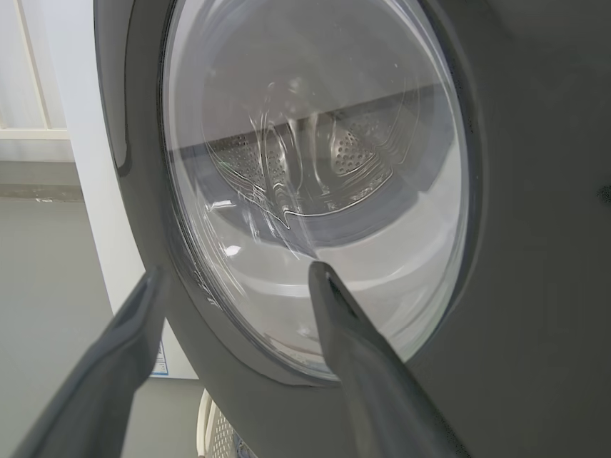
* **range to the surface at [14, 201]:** 109.9 cm
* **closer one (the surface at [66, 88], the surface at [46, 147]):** The surface at [66, 88]
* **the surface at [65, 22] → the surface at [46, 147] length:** 115.5 cm
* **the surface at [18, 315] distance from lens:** 67.8 cm
